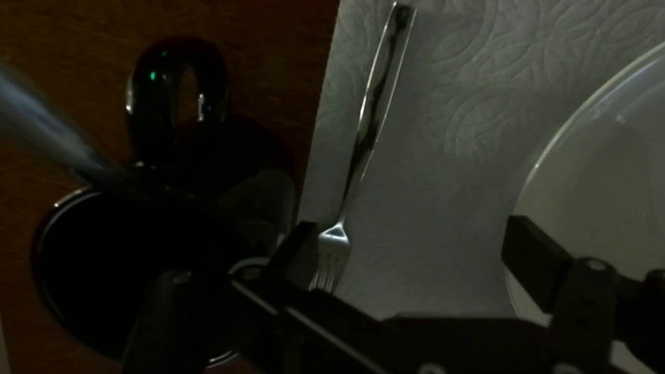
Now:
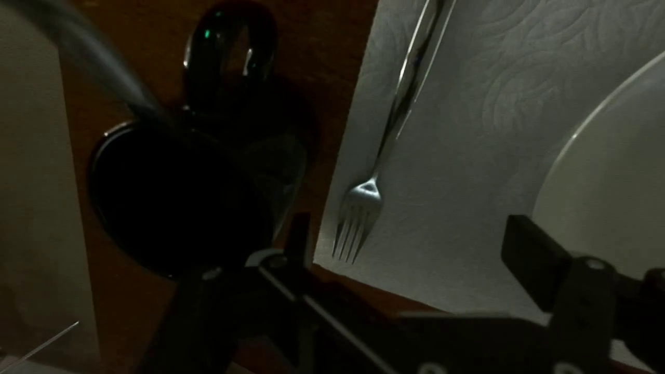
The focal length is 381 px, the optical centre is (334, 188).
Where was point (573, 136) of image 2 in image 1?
[537, 162]
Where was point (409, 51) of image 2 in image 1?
[367, 90]
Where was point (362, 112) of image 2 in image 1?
[323, 155]
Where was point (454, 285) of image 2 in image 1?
hidden
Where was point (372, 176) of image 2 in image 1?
[339, 220]
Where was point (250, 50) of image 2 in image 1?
[201, 95]
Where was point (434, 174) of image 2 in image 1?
[402, 212]
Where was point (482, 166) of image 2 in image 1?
[449, 200]
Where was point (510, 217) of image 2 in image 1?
on the gripper
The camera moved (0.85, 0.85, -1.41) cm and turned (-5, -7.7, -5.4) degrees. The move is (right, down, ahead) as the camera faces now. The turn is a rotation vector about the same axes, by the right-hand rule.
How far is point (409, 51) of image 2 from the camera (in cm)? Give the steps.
In image 1: (367, 90)
Lens distortion: small
With the camera's turn undone = (367, 90) rotated by (5, 7.7, 5.4) degrees = (432, 57)
Parallax in x = 432 - 409 = 23 px
Pixels from centre = 432 - 334 = 98 px
Depth = (focal length * move right - pixels from centre * move ahead) / parallax = (381 * 0.85 - 98 * (-1.41)) / 23 = (323.85 - (-138.18)) / 23 = 462.03 / 23 = 20.1 cm
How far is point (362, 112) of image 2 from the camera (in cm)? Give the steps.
In image 1: (323, 155)
Lens distortion: small
With the camera's turn undone = (323, 155) rotated by (5, 7.7, 5.4) degrees = (379, 122)
Parallax in x = 379 - 362 = 17 px
Pixels from centre = 379 - 334 = 45 px
Depth = (focal length * move right - pixels from centre * move ahead) / parallax = (381 * 0.85 - 45 * (-1.41)) / 17 = (323.85 - (-63.45)) / 17 = 387.3 / 17 = 22.8 cm
